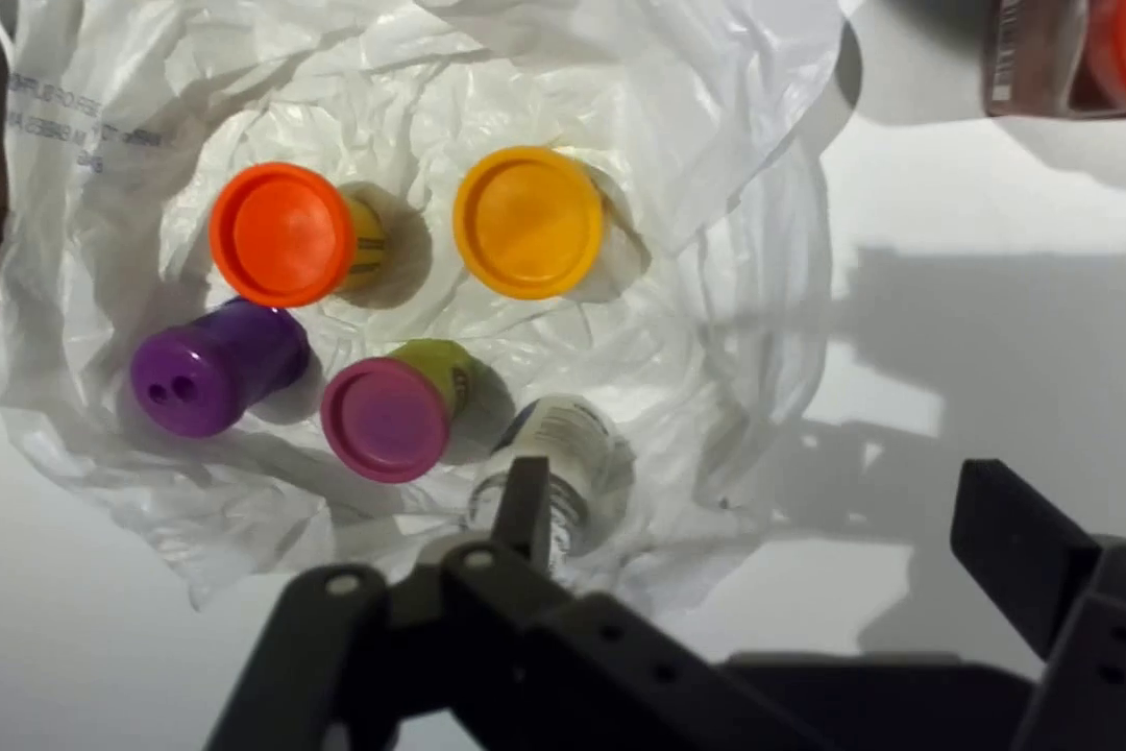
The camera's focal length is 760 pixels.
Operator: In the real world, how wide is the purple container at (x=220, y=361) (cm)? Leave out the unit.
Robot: 4.3
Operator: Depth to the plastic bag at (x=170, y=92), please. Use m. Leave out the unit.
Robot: 0.281
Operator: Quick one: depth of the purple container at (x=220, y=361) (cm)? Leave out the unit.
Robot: 29.5
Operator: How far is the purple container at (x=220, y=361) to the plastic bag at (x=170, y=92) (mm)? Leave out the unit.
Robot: 100
